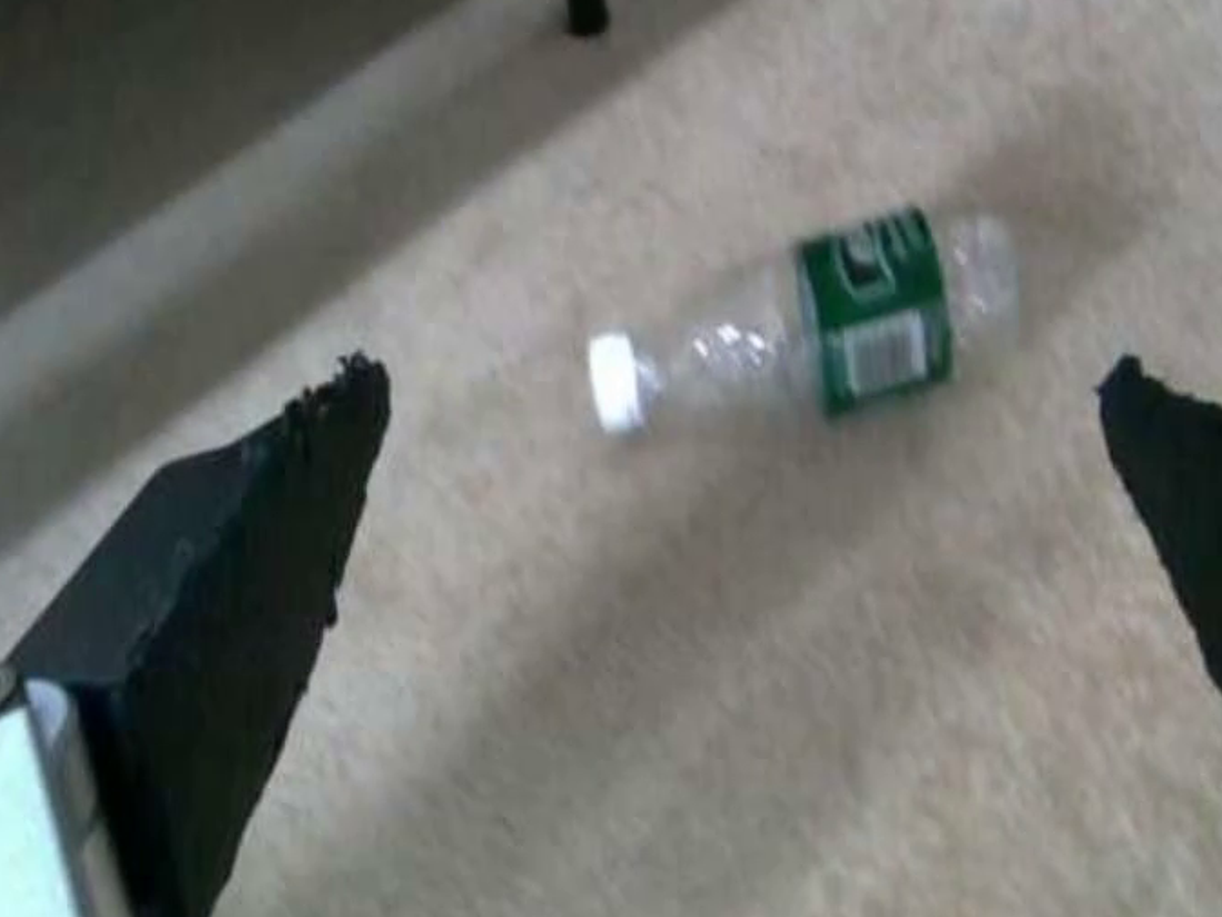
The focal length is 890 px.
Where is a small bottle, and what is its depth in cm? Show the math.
Location: (874, 311)
Edges: (594, 399), (1015, 266)
Size in the image = √((1015 - 594)² + (399 - 266)²) = 442 px
Actual size ≈ 18.1 cm
Distance from the camera = focal length × actual size / size in the image = 890 × 18.1 / 442 = 36.4 cm
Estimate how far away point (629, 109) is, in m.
0.526
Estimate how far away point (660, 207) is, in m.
0.481
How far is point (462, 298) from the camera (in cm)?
46.8
